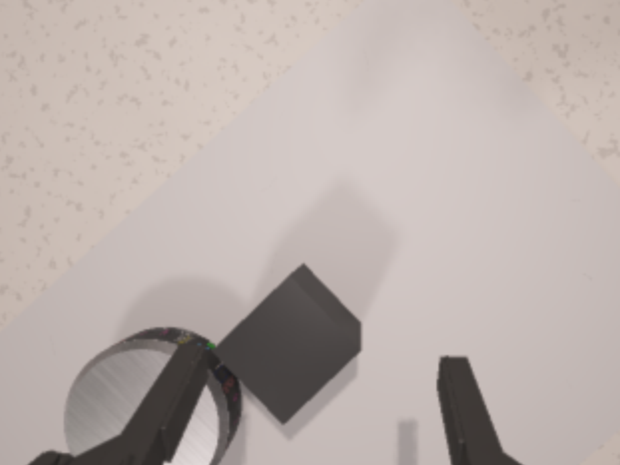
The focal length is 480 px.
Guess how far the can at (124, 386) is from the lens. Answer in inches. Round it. around 10 inches
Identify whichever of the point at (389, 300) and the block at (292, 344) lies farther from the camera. the point at (389, 300)
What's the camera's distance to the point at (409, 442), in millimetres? around 273 millimetres
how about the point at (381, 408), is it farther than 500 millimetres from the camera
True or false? false
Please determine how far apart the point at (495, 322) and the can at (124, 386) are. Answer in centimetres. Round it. around 20 centimetres
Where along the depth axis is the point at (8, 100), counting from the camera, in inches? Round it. around 12 inches
